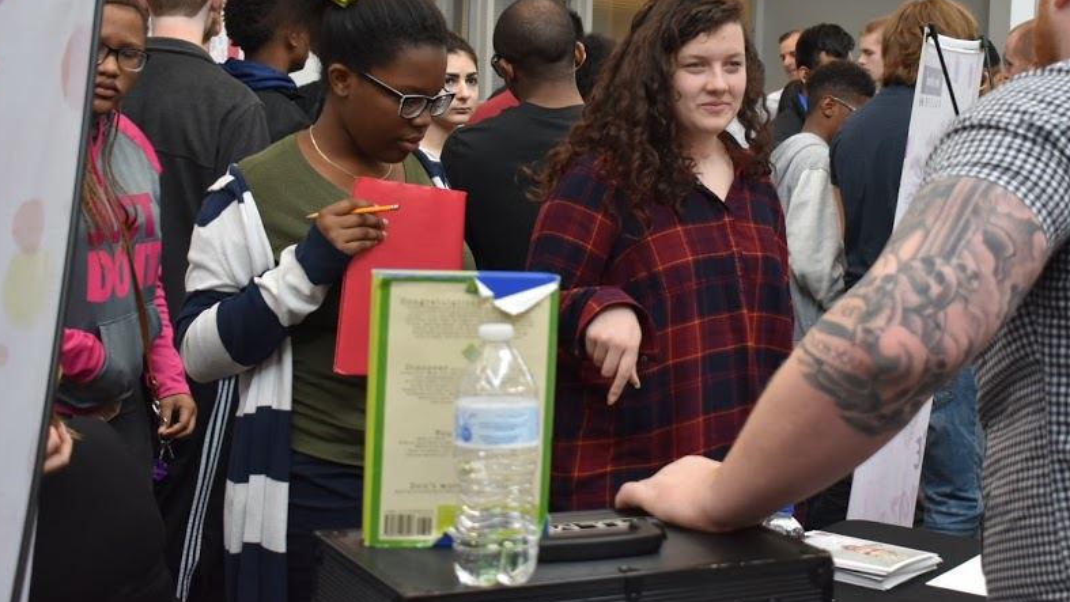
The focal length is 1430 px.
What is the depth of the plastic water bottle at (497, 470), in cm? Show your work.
Edges: (497, 322), (495, 587)
Physical size ≈ 23.9 cm
Size in pixels = √((497 − 495)² + (587 − 322)²) = 265 px
Depth = focal length × physical size ÷ size in pixels = 1430 × 23.9 ÷ 265 = 129.0 cm
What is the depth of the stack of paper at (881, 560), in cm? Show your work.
Edges: (804, 538), (939, 565)
Physical size ≈ 19.8 cm
Size in pixels = √((939 − 804)² + (565 − 538)²) = 138 px
Depth = focal length × physical size ÷ size in pixels = 1430 × 19.8 ÷ 138 = 205.2 cm
